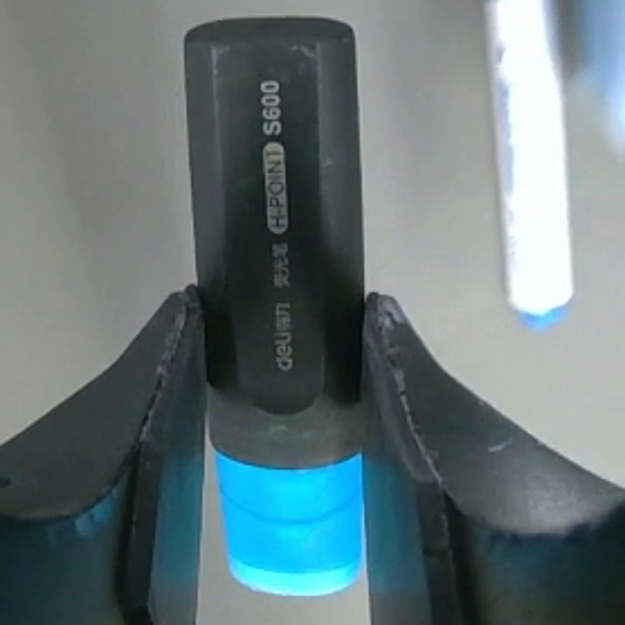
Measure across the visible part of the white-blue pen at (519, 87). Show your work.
Actual size ≈ 1.7 cm
Edges: (494, 89), (561, 84)
Size in the image = √((561 - 494)² + (89 - 84)²) = 67 px
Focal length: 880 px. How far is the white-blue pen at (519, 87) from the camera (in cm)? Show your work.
Depth = focal length · actual size / size in the image = 880 · 1.7 / 67 = 22.3 cm
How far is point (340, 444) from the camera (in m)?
0.14
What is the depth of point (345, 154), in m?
0.12
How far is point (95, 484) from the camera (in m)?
0.07
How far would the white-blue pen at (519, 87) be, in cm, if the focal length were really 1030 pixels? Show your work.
Depth = focal length · actual size / size in the image = 1030 · 1.7 / 67 = 26.1 cm
